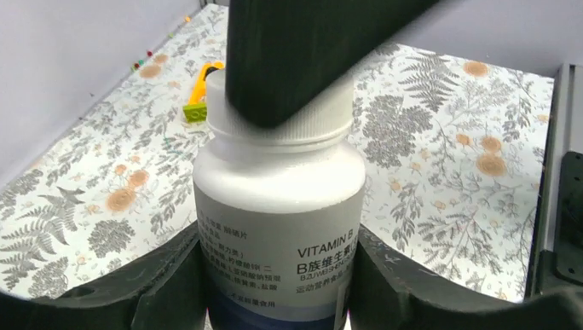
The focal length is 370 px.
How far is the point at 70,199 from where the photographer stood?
1.724 feet

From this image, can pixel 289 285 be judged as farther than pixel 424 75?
No

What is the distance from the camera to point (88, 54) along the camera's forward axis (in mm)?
635

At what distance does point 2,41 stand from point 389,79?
593mm

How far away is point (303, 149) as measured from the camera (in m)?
0.087

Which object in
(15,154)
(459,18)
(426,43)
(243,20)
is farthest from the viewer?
(426,43)

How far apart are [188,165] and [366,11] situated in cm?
51.7

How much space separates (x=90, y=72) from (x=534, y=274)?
742mm

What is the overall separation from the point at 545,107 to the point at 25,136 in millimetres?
827

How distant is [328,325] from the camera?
10.9cm

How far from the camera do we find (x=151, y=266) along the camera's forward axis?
90mm

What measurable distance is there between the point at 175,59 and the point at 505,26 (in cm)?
60.6

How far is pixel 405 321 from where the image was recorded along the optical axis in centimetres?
7.2

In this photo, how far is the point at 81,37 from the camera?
61.3cm

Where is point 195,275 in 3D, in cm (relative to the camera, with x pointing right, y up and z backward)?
(-2.9, -3.3, -10.9)

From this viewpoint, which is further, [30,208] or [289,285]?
[30,208]

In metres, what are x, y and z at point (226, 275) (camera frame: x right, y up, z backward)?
(-0.018, -0.031, -0.101)

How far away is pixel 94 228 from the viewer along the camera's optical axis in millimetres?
493

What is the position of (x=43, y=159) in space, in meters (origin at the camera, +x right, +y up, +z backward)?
(-0.401, 0.010, -0.578)

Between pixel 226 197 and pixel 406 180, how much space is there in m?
0.462

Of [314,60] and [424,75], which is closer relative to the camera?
[314,60]

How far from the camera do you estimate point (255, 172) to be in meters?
0.089

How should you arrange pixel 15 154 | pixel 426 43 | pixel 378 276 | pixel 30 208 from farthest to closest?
1. pixel 426 43
2. pixel 15 154
3. pixel 30 208
4. pixel 378 276
